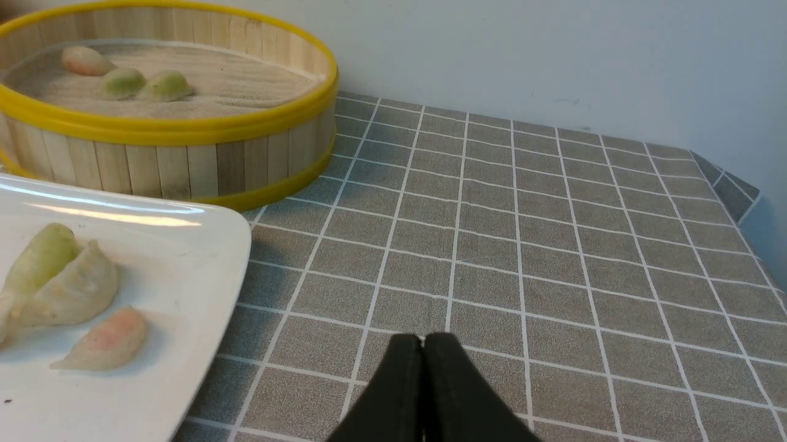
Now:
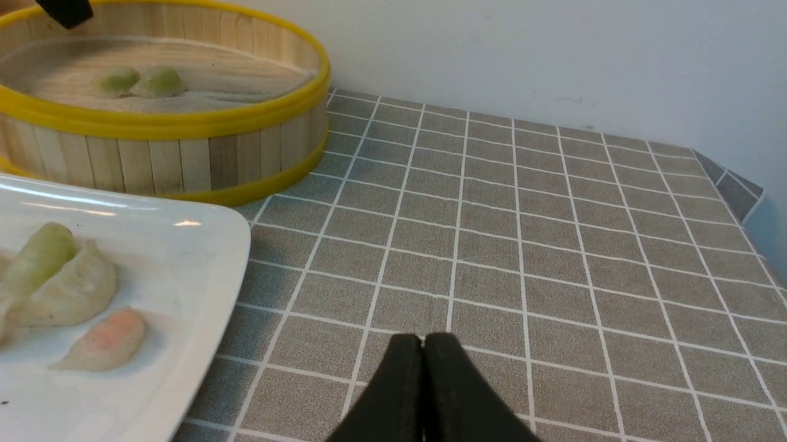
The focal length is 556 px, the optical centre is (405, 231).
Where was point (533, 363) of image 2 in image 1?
[532, 363]
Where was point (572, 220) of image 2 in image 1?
[570, 221]
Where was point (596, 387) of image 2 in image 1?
[593, 386]
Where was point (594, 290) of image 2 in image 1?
[592, 290]
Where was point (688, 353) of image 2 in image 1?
[685, 354]
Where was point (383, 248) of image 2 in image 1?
[383, 249]
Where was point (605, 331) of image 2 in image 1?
[602, 332]
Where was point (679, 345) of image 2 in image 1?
[675, 345]
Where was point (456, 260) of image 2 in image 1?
[455, 261]
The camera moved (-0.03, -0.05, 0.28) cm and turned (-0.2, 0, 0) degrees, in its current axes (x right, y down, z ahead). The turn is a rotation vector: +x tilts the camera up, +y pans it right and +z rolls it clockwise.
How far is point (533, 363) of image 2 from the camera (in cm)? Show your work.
In image 1: (532, 363)
Lens distortion: small
With the camera's turn undone = (532, 363) rotated by (0.2, 0, 0) degrees = (532, 361)
Parallax in y = 361 - 363 = -2 px, too small to triangulate
Depth ≈ 30.1 cm
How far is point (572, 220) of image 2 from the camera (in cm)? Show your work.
In image 1: (570, 221)
Lens distortion: small
With the camera's turn undone = (570, 221) rotated by (0.2, 0, 0) degrees = (570, 219)
Parallax in x = 570 - 572 = -2 px, too small to triangulate
Depth ≈ 43.5 cm
